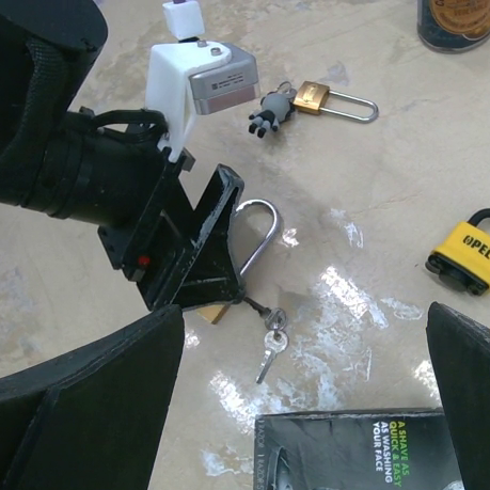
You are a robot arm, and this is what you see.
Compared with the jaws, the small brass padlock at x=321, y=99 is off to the right.
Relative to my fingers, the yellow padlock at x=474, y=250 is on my right.
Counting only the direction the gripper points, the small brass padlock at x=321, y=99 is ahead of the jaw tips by 29 cm.
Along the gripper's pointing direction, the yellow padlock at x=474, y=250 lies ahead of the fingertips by 12 cm.
